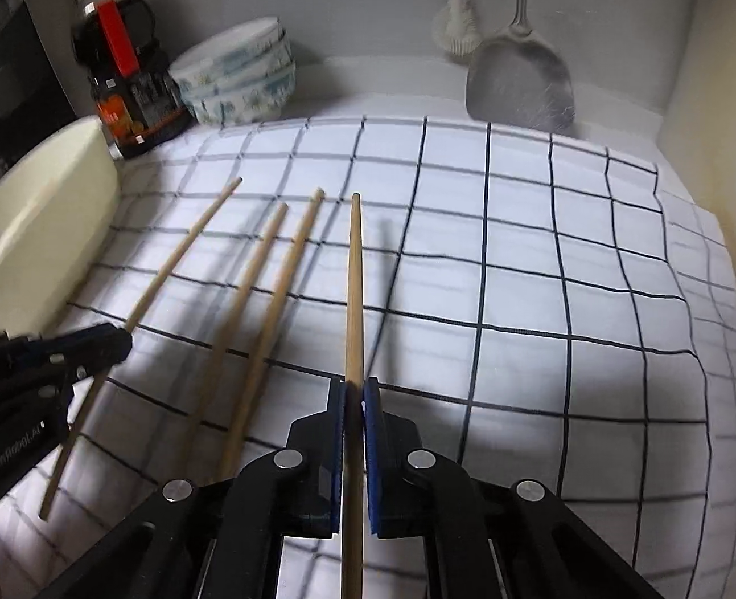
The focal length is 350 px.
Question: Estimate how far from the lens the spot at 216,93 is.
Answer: 24.4cm.

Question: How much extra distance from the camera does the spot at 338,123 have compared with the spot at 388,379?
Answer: 9.4cm.

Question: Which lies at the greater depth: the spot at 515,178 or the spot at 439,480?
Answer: The spot at 515,178.

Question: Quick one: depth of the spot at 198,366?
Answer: 16.5cm.

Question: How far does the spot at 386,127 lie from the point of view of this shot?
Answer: 23.9cm.

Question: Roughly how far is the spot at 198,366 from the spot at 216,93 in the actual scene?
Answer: 23.0cm.

